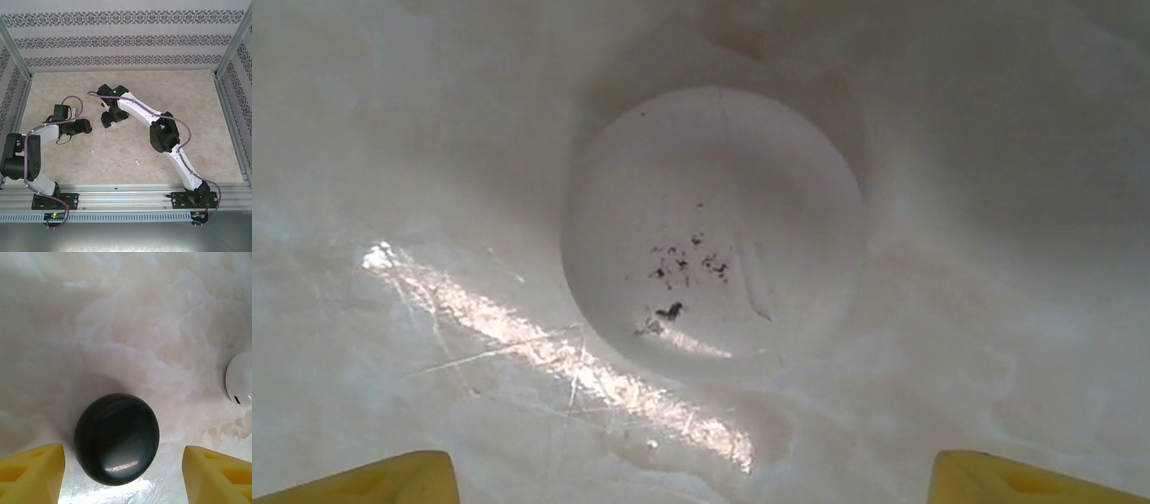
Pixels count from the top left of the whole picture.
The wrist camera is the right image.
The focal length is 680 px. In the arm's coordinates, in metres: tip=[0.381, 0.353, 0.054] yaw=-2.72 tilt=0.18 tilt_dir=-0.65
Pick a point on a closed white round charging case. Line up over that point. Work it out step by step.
Closed white round charging case: pixel (715, 231)
Going straight down, the gripper lands at: (709, 352)
Offset right in the image ≈ 0.002 m
Offset up in the image ≈ 0.031 m
Image right, in the arm's axes = (cos(yaw), sin(yaw)) = (cos(-2.72), sin(-2.72)) = (-0.912, -0.409)
Image up, in the arm's axes = (-sin(yaw), cos(yaw)) = (0.409, -0.912)
Move = offset right × image right + offset up × image up = 0.002 × (-0.912, -0.409) + 0.031 × (0.409, -0.912) = (0.011, -0.029) m
Target = tip + move = (0.381, 0.353) + (0.011, -0.029) = (0.392, 0.324) m
Distance to move = √(0.011² + (-0.029)²) = 0.031 m
Already lined up (within 0.02 m)? 0.031 ≥ 0.02, so no
